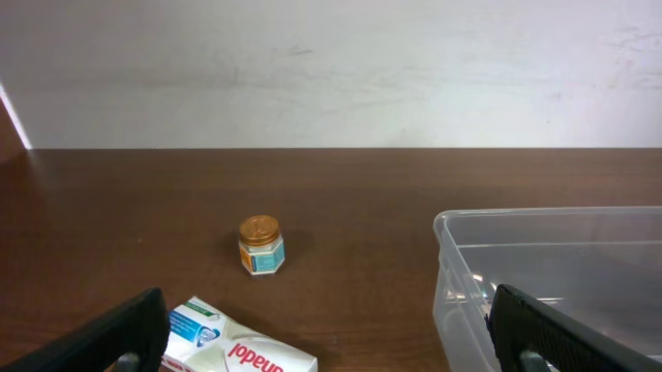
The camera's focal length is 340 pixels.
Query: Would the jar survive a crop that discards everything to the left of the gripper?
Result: no
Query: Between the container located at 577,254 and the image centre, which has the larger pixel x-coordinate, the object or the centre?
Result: the object
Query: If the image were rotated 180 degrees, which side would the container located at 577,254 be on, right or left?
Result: left
